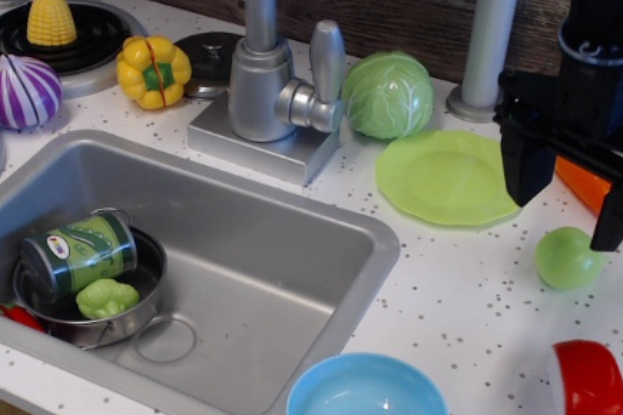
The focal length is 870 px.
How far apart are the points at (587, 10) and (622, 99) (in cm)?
4.6
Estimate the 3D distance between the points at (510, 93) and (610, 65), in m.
0.078
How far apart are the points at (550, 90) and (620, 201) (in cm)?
6.3
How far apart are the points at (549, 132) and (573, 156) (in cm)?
1.7
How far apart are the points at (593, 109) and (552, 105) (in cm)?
2.9
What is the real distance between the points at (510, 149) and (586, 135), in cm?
4.9
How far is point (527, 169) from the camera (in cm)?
44.8
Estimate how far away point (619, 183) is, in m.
0.399
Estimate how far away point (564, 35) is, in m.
0.371
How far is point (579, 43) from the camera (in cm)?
36.6
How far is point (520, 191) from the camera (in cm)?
45.6
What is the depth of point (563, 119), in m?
0.403
